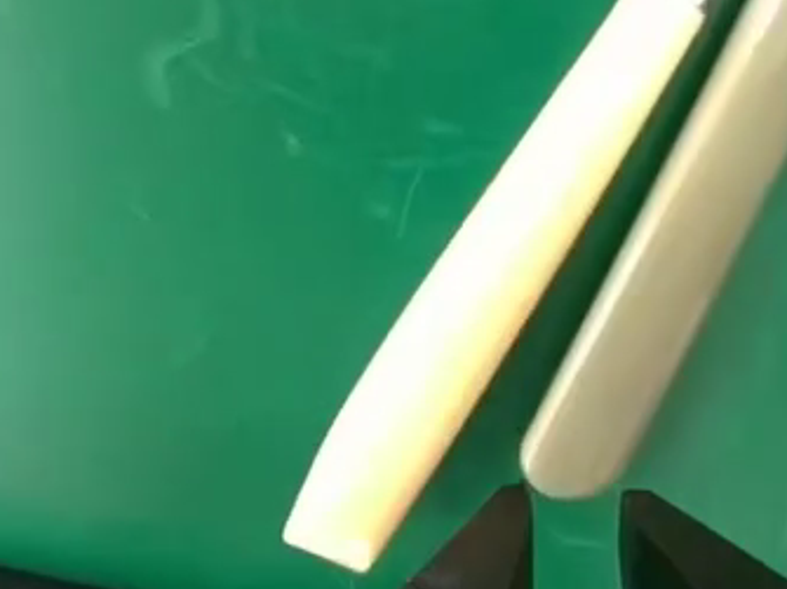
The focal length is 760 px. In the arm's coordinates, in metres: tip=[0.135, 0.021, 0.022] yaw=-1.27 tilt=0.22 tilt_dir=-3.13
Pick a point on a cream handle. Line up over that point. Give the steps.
Cream handle: pixel (424, 378)
Spot straight below the gripper: (575, 418)
Error right in the picture ≈ -0.025 m
Error up in the picture ≈ 0.009 m
Picture right, in the arm's axes = (cos(yaw), sin(yaw)) = (cos(-1.27), sin(-1.27)) = (0.296, -0.955)
Picture up, in the arm's axes = (-sin(yaw), cos(yaw)) = (0.955, 0.296)
Move = error right × picture right + error up × picture up = -0.025 × (0.296, -0.955) + 0.009 × (0.955, 0.296) = (0.001, 0.027) m
New position = tip + move = (0.135, 0.021) + (0.001, 0.027) = (0.136, 0.048) m
Distance to move = √(0.001² + 0.027²) = 0.027 m
Already lined up (within 0.02 m)? 0.027 ≥ 0.02, so no
